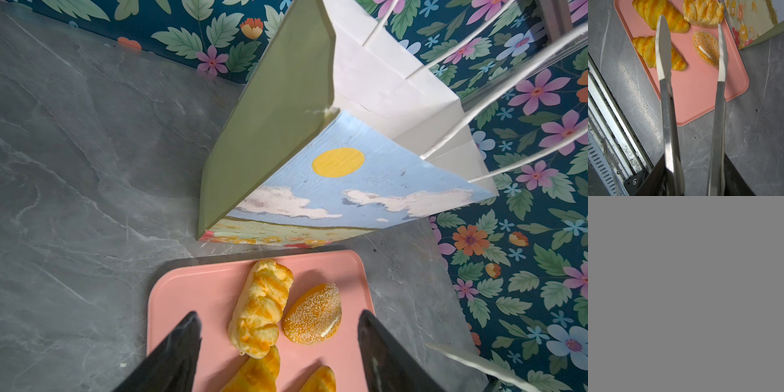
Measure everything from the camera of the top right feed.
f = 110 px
How far would the fingers have to move in a straight line to touch the speckled bun at (x=706, y=47) (inches)? Leave out the unit.
Answer: 10
